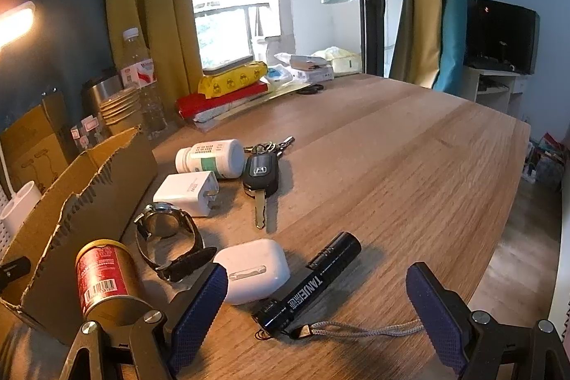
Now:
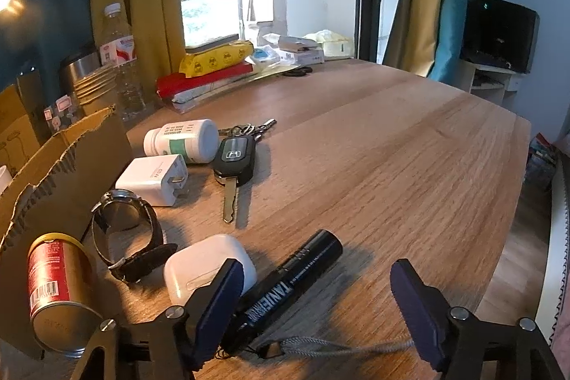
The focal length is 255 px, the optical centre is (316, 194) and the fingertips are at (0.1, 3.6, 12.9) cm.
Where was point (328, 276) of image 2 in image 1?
[348, 268]
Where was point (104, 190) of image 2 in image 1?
[139, 202]
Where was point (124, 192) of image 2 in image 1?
[164, 204]
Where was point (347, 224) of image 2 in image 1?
[362, 226]
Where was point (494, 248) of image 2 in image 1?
[488, 243]
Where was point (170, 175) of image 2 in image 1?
[204, 189]
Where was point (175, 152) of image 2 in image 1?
[206, 169]
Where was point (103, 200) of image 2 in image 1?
[146, 212]
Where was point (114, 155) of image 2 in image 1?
[144, 170]
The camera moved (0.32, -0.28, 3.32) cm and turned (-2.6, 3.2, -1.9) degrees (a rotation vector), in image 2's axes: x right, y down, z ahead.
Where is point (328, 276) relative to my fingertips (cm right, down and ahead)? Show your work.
In image 1: (348, 268)
Lens distortion: small
Without the rotation = (348, 268) rotated by (2.6, -3.2, 1.9) degrees = (331, 256)
Disparity in y = 256 - 276 = -20 px
Pixels from centre = 256 - 194 = 62 px
Depth = (focal length * move down - pixels from centre * move ahead) / disparity = (255 * (-0.28) - 62 * 3.32) / (-20) = (-71.4 - 205.84) / (-20) = -277.24 / (-20) = 13.9 cm
Right of the camera: about 0.7 cm
Down from the camera: about 4.6 cm
From the fingertips = (right, down, depth) - fingertips = (0.7, 4.6, 13.9) - (0.1, 3.6, 12.9) = (0.6, 1.0, 1.0) cm
Between the fingers? maybe
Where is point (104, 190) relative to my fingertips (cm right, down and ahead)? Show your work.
In image 1: (139, 202)
Lens distortion: too large to triangulate
Depth: about 19.1 cm
Right of the camera: about -21.4 cm
Down from the camera: about -0.4 cm
From the fingertips = (right, down, depth) - fingertips = (-21.4, -0.4, 19.1) - (0.1, 3.6, 12.9) = (-21.5, -4.0, 6.2) cm
Between the fingers? no
